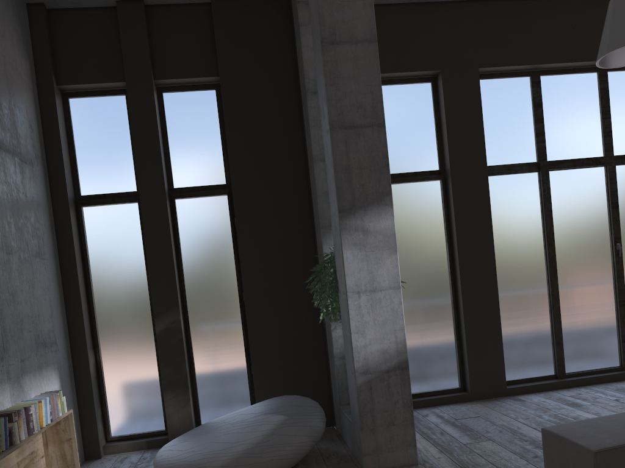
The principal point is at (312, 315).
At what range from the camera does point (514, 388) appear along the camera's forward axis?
7.07 m

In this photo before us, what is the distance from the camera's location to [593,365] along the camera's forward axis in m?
7.42

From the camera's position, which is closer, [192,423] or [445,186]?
[192,423]

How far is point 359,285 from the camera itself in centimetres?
473

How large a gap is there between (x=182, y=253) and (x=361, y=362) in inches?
114

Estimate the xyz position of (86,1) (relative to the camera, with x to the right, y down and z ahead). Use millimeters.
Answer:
(-2514, -3485, 5950)

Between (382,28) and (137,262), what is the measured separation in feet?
13.8

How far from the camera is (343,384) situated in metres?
5.92

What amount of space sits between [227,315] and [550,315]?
14.2 ft

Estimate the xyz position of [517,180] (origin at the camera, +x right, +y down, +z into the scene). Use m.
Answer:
(2.75, -1.81, 7.18)

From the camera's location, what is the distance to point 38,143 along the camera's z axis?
575 cm

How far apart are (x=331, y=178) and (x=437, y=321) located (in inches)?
120

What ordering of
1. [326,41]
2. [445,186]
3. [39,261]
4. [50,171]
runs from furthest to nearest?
[445,186], [50,171], [39,261], [326,41]

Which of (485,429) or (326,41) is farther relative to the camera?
(485,429)

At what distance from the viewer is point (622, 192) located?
737cm

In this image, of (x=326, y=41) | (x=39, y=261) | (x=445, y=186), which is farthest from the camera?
(x=445, y=186)

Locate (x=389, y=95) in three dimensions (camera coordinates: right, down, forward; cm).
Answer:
(100, -283, 692)

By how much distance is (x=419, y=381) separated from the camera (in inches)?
280

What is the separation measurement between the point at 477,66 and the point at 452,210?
186 cm

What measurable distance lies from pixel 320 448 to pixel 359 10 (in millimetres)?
4198

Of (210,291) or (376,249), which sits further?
(210,291)

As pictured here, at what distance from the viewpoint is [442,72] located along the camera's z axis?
679 centimetres

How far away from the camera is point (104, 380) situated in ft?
21.1
